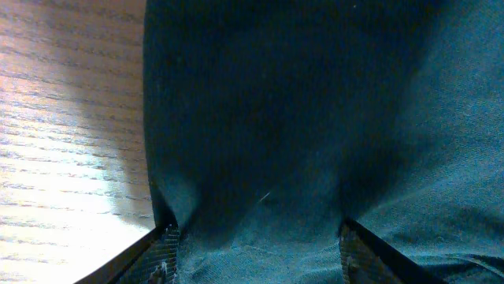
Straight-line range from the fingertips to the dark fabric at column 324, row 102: 5.4 cm.
